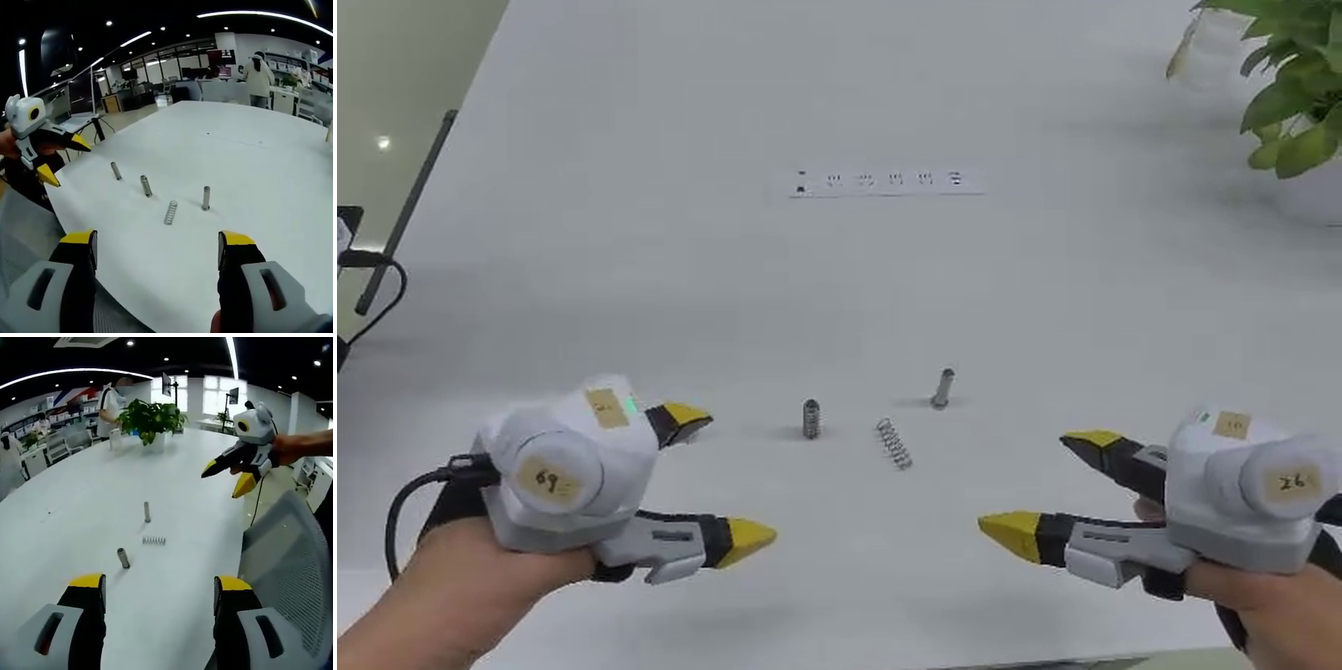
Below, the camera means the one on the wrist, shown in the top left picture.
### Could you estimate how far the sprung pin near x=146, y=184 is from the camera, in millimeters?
approximately 324 millimeters

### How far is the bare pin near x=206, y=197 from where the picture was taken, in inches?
approximately 10.4 inches

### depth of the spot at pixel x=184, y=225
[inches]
approximately 10.5 inches

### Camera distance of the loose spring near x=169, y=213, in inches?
approximately 11.6 inches

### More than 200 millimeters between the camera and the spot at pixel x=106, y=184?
yes

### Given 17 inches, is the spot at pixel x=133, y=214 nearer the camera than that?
yes

